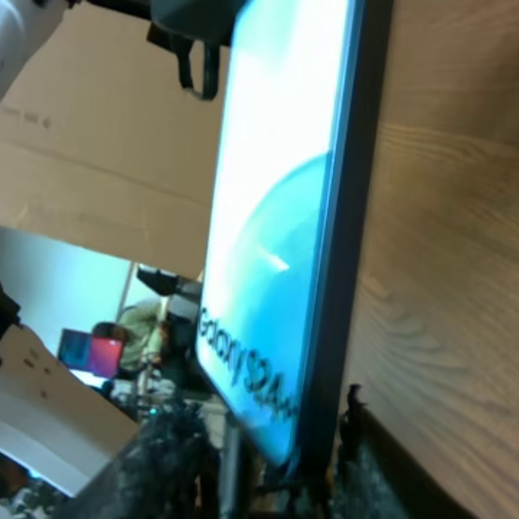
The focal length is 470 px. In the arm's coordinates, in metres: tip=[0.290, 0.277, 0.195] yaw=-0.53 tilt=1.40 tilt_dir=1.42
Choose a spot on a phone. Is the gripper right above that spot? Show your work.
Phone: pixel (309, 52)
Going straight down, the gripper lands at: (273, 429)
Error right in the picture ≈ 0.052 m
Error up in the picture ≈ 0.048 m
Picture right, in the arm's axes = (cos(yaw), sin(yaw)) = (cos(-0.53), sin(-0.53)) = (0.863, -0.506)
Picture up, in the arm's axes = (-sin(yaw), cos(yaw)) = (0.506, 0.863)
Move = error right × picture right + error up × picture up = 0.052 × (0.863, -0.506) + 0.048 × (0.506, 0.863) = (0.069, 0.015) m
Goal = tip + move = (0.290, 0.277) + (0.069, 0.015) = (0.359, 0.292) m
Distance to move = √(0.069² + 0.015²) = 0.071 m
Lined up (within 0.02 m)? 0.071 ≥ 0.02, so no
